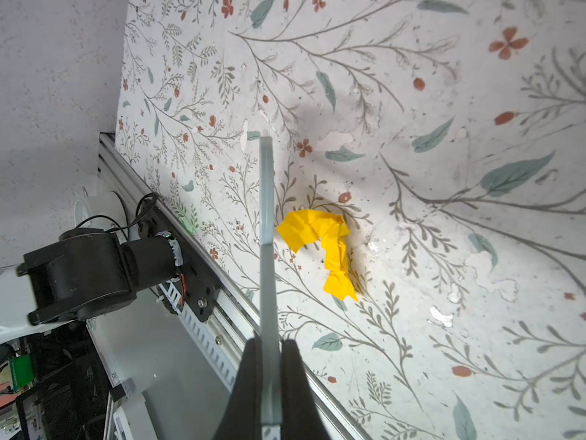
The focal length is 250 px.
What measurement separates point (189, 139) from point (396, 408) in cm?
33.4

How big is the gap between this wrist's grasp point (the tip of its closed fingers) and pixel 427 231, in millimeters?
133

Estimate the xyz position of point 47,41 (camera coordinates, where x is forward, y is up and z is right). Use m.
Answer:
(0.348, 0.261, -0.385)

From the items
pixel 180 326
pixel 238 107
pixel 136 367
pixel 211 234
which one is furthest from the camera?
pixel 136 367

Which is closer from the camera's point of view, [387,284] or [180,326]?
[387,284]

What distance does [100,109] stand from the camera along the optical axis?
445 mm

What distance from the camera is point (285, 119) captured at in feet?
0.730

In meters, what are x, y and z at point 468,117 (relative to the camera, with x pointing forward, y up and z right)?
(0.154, 0.057, 0.103)

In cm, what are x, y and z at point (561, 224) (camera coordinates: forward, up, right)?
(14.0, -0.2, 13.8)

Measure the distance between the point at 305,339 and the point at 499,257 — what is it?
0.165m

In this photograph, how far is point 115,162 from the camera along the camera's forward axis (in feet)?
1.446

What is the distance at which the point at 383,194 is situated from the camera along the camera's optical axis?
0.610 feet

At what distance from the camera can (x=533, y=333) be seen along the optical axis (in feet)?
0.500

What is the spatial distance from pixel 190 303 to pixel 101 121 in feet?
1.307

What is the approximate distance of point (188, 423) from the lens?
404 millimetres

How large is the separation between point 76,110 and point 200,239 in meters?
0.364

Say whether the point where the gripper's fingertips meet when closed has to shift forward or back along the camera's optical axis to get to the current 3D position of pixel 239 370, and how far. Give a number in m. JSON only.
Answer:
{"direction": "back", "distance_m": 0.019}

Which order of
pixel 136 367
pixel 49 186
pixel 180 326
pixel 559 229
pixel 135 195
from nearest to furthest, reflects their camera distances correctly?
pixel 559 229 → pixel 180 326 → pixel 135 195 → pixel 49 186 → pixel 136 367

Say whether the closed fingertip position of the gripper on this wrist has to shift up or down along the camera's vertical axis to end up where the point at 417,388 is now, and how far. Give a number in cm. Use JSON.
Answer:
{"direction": "down", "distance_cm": 6.7}

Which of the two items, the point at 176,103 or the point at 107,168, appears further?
the point at 107,168

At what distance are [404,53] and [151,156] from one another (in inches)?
13.91

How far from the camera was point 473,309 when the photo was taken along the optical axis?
16.6 centimetres

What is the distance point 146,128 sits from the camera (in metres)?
0.361

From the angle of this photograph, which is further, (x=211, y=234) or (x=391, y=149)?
(x=211, y=234)

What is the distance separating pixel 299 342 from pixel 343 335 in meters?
0.051

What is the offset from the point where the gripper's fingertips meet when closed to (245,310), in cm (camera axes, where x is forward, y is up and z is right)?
(19.1, -5.0, -4.7)

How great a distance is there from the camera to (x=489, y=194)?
154mm
